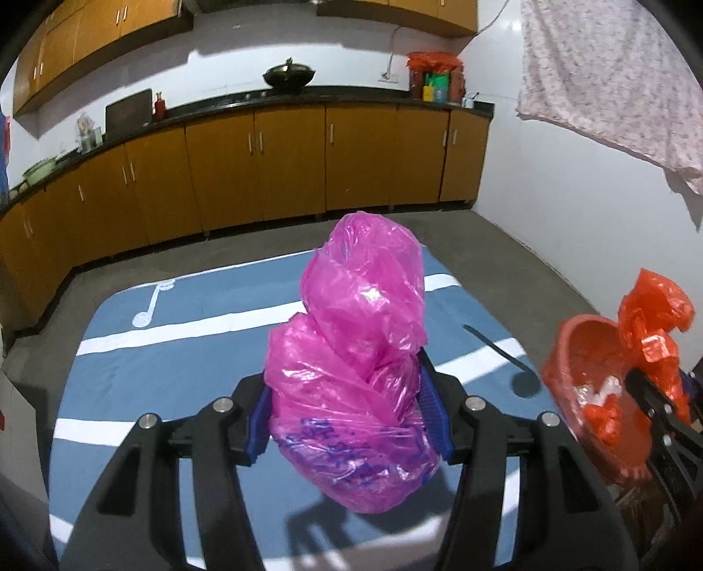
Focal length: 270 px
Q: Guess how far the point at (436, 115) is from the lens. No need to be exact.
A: 1.3 metres
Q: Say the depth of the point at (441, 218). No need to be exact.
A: 1.7 metres
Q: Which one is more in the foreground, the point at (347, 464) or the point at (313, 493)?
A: the point at (347, 464)
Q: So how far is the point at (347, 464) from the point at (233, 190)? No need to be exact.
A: 1.5 metres
